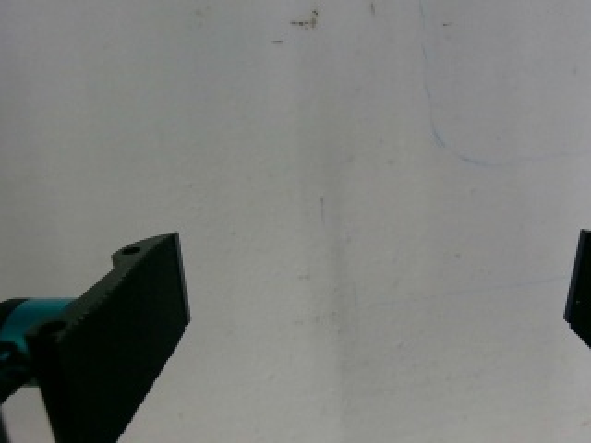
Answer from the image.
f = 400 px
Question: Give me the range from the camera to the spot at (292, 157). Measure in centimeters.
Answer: 21.9 cm

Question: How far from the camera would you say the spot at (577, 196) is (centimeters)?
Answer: 21.5 cm

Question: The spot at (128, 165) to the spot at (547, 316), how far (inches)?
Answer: 10.1 in

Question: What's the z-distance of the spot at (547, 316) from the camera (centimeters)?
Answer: 22.9 cm

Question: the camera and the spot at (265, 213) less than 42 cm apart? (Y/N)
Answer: Y

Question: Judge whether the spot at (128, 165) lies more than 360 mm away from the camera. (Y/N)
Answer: N

